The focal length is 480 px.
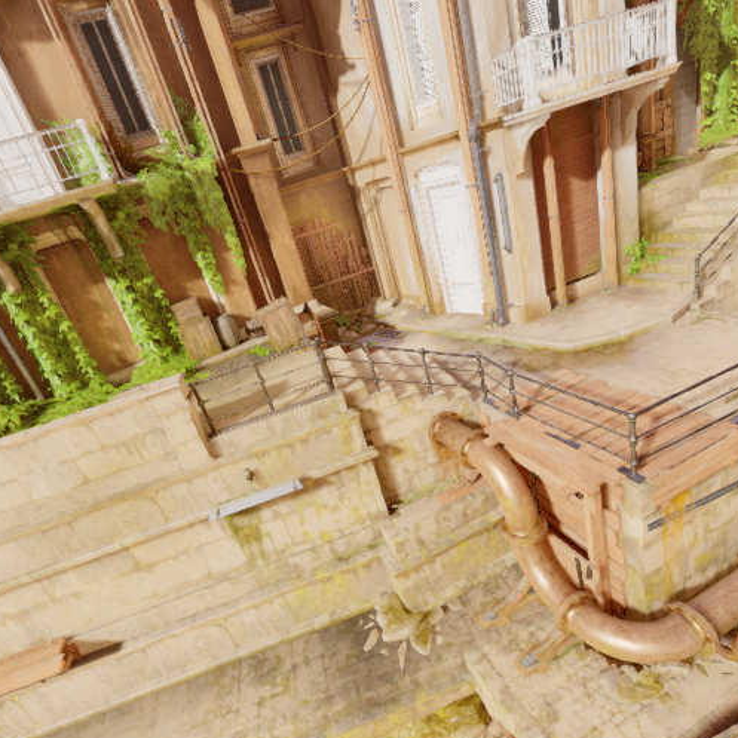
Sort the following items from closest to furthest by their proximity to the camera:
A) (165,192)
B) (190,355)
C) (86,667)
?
1. (86,667)
2. (165,192)
3. (190,355)

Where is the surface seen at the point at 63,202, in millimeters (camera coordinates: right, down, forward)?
(-6125, -3300, 9431)

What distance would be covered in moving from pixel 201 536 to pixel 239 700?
3089mm

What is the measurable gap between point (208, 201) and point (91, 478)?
7.12m

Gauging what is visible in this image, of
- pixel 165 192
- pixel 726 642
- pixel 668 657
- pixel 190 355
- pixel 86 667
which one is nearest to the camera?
pixel 668 657

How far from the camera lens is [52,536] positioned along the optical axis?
7790mm

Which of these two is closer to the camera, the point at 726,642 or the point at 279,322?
the point at 726,642

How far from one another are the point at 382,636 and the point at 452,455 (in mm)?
3684

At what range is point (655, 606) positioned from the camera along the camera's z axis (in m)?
7.09

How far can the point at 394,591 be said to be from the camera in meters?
9.50

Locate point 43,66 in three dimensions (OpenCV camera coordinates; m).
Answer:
(-7.02, -6.50, 10.30)

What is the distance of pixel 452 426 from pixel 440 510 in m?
1.71

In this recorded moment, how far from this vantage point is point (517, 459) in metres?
7.85

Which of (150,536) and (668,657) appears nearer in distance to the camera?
(668,657)

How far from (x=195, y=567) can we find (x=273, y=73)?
13.3 metres

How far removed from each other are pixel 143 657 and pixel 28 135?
10.2 metres

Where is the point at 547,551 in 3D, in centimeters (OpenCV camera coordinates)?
(294, 304, 785)

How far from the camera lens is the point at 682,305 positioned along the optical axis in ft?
34.2

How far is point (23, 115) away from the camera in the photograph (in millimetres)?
10159

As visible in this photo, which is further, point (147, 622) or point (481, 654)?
point (147, 622)

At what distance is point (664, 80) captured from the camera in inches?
393

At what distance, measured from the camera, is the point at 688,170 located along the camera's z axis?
12.6m

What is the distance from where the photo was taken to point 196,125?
11.6 m
